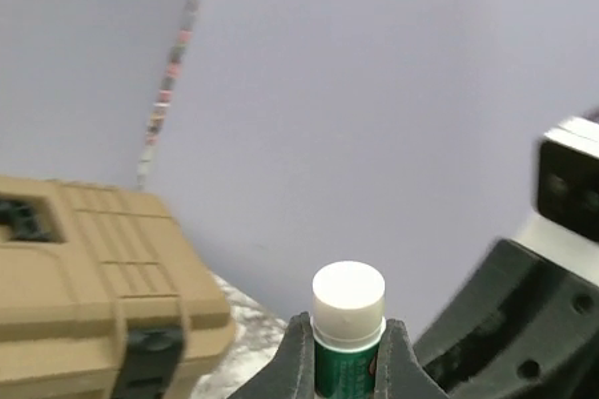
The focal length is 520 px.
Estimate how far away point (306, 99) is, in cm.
81.4
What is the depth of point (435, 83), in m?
0.740
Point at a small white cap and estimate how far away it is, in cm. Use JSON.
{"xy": [349, 289], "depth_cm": 12.5}
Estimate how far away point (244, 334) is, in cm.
81.5
